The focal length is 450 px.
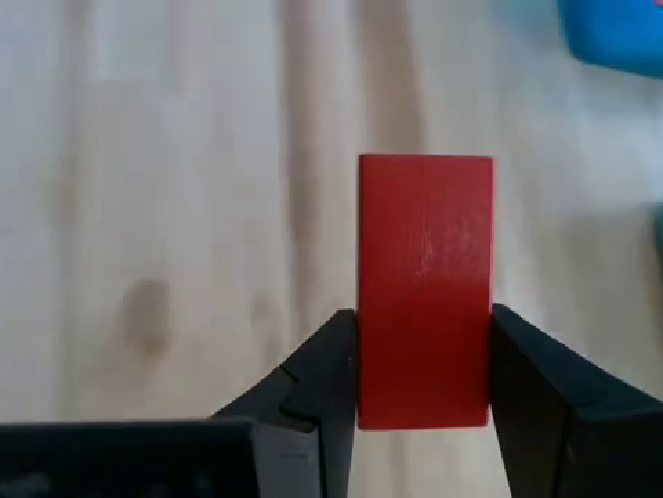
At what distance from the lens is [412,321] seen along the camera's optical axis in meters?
0.094

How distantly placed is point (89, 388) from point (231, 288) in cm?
6.8

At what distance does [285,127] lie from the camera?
9.48 inches

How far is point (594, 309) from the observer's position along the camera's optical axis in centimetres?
29.1

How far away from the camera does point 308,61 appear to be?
0.833ft

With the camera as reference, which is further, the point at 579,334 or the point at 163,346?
the point at 579,334

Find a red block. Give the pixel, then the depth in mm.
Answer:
[424,277], 93 mm

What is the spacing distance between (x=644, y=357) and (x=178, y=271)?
0.312 m

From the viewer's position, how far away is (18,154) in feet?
0.653

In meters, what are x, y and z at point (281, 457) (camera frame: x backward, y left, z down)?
(-0.049, 0.005, 0.023)

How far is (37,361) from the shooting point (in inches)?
7.32

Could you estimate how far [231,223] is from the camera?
0.727 feet

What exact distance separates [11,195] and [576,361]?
21.5cm

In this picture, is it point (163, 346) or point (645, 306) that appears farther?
point (645, 306)

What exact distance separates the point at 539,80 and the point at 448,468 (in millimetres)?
270

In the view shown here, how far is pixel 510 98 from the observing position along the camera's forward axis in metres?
0.302

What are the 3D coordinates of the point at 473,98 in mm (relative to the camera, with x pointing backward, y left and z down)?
(-290, -95, -100)
